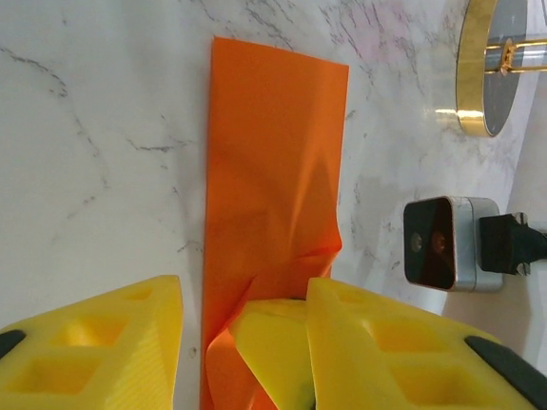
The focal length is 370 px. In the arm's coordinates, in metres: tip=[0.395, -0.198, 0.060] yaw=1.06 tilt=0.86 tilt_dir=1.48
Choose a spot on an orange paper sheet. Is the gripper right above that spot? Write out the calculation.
Orange paper sheet: at (277, 100)
Spot straight below the gripper: (143, 245)
Gap right in the image ≈ 0.065 m
Gap up in the image ≈ 0.049 m
Image right, in the arm's axes = (cos(yaw), sin(yaw)) = (cos(1.06), sin(1.06)) = (0.489, 0.872)
Image up, in the arm's axes = (-sin(yaw), cos(yaw)) = (-0.872, 0.489)
Move = gap right × image right + gap up × image up = 0.065 × (0.489, 0.872) + 0.049 × (-0.872, 0.489) = (-0.011, 0.081) m
New position = tip + move = (0.395, -0.198) + (-0.011, 0.081) = (0.384, -0.117) m
Length of the move = √((-0.011)² + 0.081²) = 0.082 m
Lined up (within 0.02 m)? 0.082 ≥ 0.02, so no
